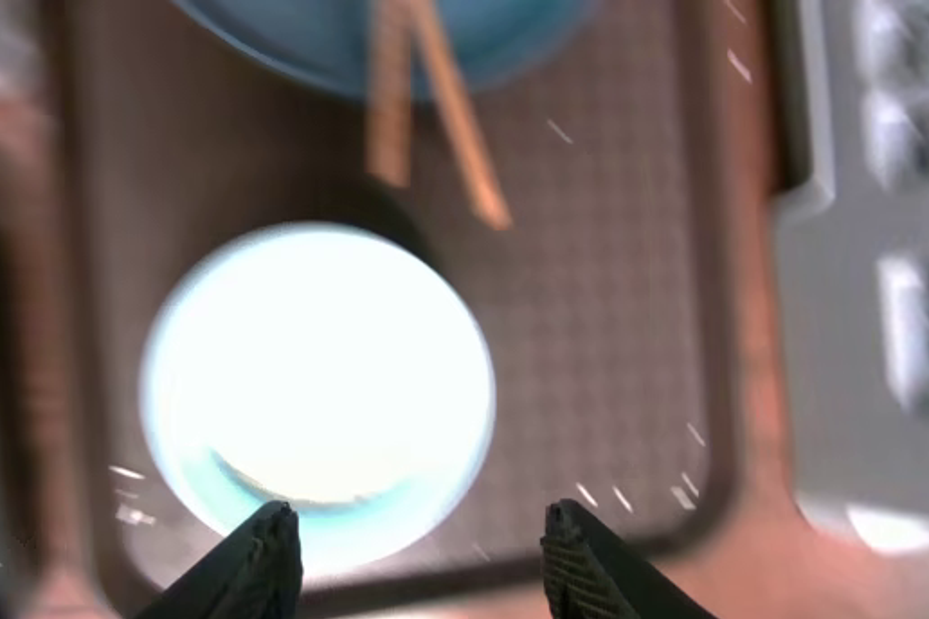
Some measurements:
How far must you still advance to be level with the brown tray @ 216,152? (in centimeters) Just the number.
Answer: 18.5
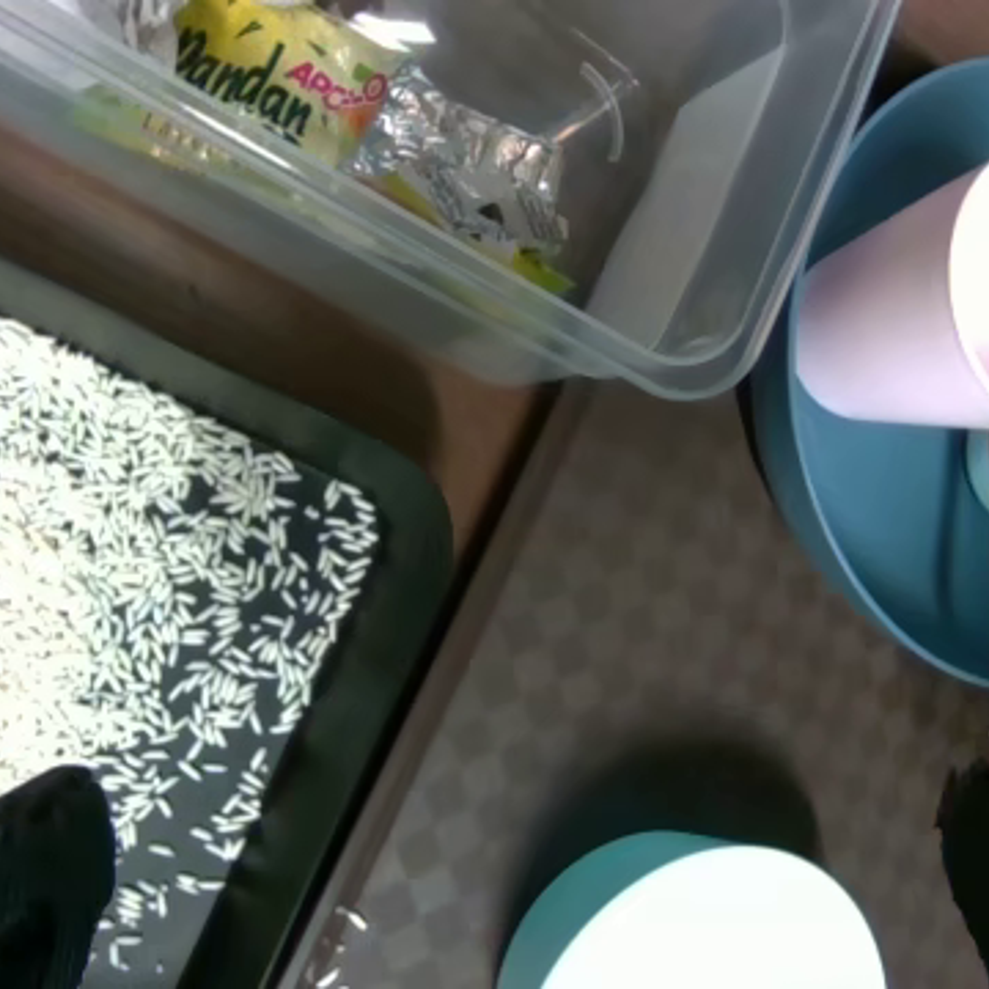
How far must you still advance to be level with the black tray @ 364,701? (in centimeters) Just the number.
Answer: 12.9
